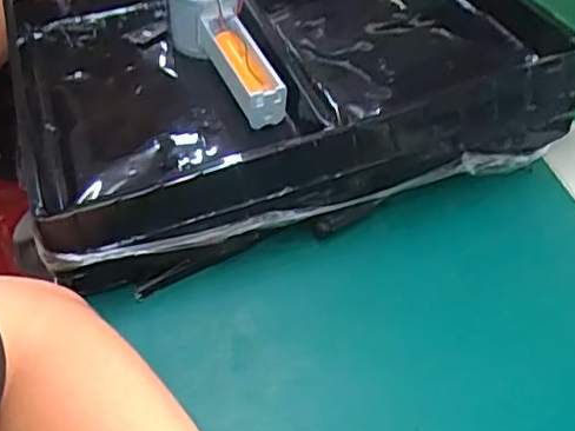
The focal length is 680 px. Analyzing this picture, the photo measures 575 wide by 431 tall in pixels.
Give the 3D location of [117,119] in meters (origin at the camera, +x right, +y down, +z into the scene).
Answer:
(-0.126, -0.071, 0.500)

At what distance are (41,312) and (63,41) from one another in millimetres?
325

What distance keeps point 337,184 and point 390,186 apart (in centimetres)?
4.1

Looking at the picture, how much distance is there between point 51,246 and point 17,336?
0.297 feet

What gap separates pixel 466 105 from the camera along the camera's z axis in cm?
45.1

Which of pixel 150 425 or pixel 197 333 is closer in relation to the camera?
pixel 150 425

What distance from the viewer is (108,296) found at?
0.424 metres

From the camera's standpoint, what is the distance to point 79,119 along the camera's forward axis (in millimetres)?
493

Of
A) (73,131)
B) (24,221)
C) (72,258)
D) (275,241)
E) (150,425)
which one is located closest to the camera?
(150,425)

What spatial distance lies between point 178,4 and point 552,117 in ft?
0.923

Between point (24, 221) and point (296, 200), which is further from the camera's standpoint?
point (24, 221)

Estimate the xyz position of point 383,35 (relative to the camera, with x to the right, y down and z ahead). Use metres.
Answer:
(0.076, -0.143, 0.543)

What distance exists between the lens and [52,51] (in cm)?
58.5

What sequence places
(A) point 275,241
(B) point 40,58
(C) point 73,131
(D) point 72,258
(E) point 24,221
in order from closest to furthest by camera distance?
(D) point 72,258, (A) point 275,241, (C) point 73,131, (B) point 40,58, (E) point 24,221

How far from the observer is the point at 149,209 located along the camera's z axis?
397 millimetres

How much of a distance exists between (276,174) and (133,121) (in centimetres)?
14.3

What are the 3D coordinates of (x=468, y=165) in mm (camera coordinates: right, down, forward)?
(124, -34, 471)

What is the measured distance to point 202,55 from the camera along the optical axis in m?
0.539

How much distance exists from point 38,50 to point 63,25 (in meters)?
0.037

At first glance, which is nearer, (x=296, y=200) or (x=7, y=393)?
(x=7, y=393)

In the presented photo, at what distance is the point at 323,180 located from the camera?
16.99 inches

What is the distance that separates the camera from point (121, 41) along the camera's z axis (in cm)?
54.1

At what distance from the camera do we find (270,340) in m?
0.402
